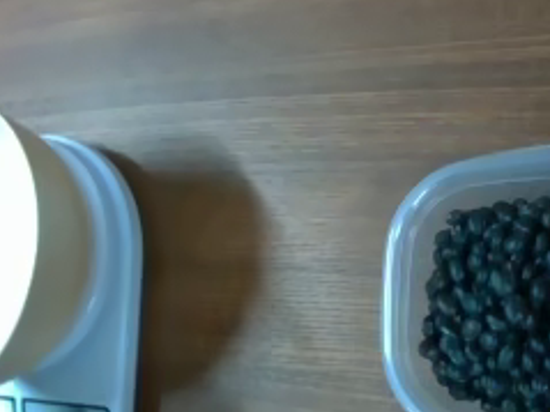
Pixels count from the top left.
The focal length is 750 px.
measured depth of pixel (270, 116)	43.3 centimetres
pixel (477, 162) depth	29.9 centimetres
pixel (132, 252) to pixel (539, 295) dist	23.8 centimetres
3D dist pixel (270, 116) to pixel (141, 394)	17.9 centimetres
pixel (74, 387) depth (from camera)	43.7 centimetres
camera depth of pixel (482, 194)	30.8 centimetres
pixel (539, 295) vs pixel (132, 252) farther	pixel (132, 252)
